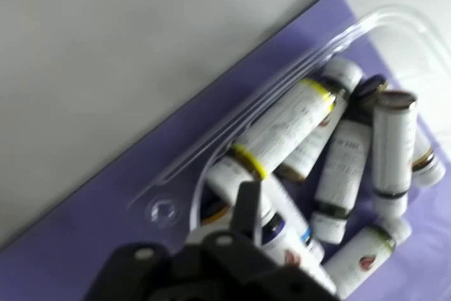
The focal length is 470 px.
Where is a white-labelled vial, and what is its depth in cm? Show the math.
Position in the image: (366, 250)
Endpoints: (353, 237), (379, 265)
Apparent size = √((379 - 353)² + (265 - 237)²) = 38 px
Real size ≈ 2.3 cm
Distance = focal length · real size / apparent size = 470 · 2.3 / 38 = 28.4 cm
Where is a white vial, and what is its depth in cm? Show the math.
Position in the image: (290, 119)
Endpoints: (245, 164), (323, 86)
Apparent size = √((323 - 245)² + (164 - 86)²) = 110 px
Real size ≈ 5.6 cm
Distance = focal length · real size / apparent size = 470 · 5.6 / 110 = 23.9 cm
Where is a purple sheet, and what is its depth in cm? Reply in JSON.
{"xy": [37, 276], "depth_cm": 23.5}
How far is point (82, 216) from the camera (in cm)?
24.1
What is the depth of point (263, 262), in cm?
10.8
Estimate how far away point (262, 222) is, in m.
0.23
